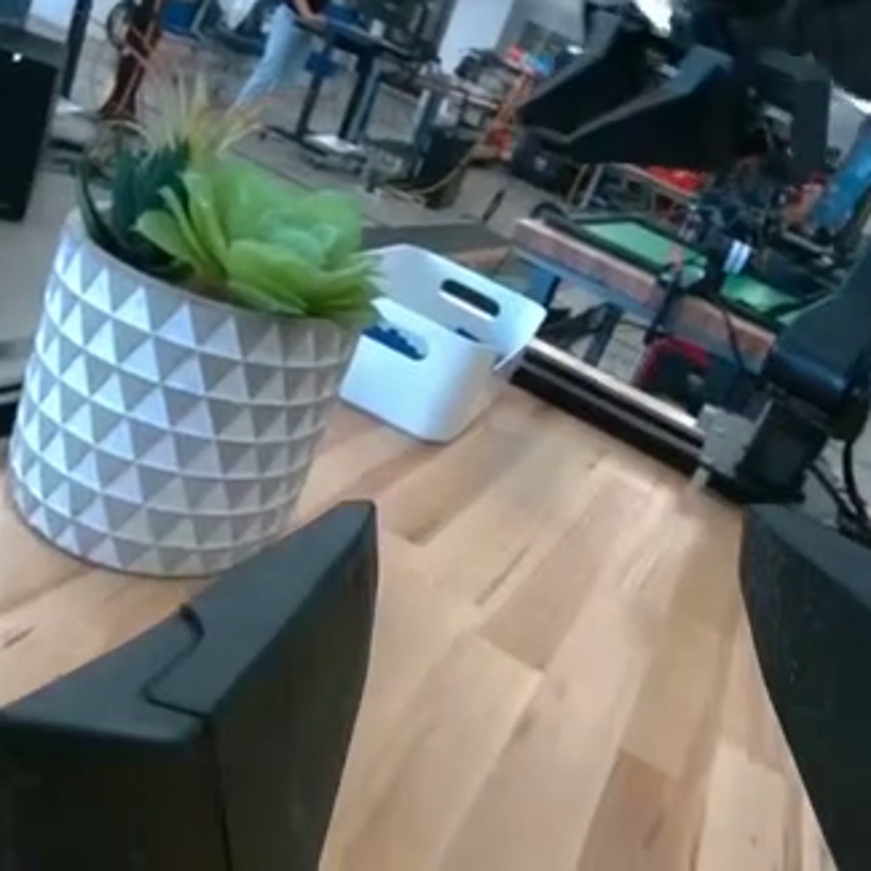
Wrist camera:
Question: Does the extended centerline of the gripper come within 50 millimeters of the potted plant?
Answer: nope

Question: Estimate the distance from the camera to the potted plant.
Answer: ~329 millimeters

